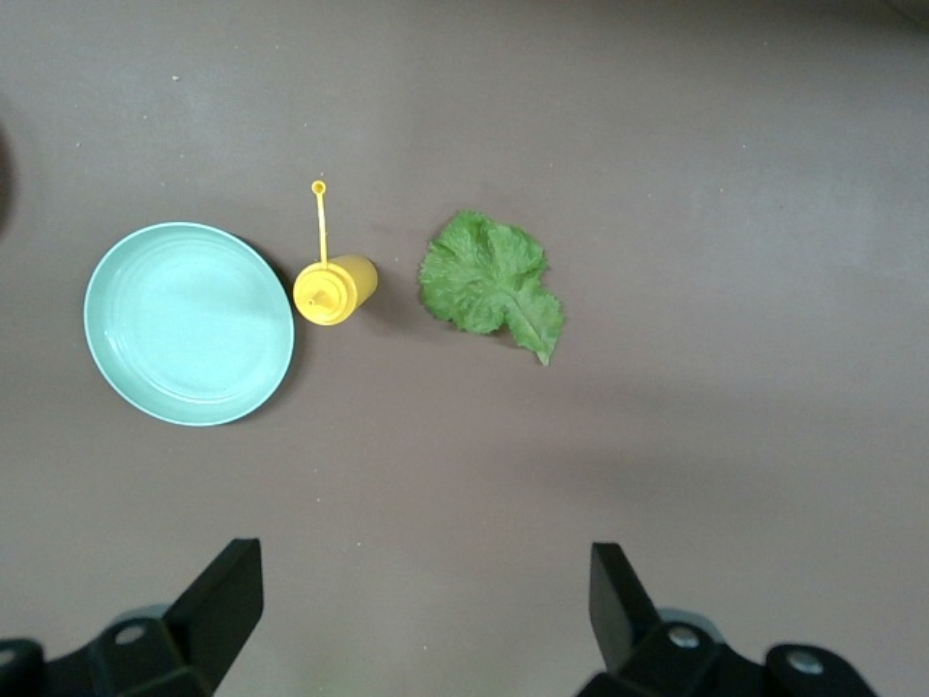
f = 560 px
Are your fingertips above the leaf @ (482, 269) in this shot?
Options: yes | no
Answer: no
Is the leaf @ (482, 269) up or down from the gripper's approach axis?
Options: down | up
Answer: up
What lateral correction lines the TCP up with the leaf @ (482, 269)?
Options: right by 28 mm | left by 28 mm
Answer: right by 28 mm
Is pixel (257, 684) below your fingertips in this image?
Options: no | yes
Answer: yes
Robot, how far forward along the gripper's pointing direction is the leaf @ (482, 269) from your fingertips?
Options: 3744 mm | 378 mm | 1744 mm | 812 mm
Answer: 378 mm
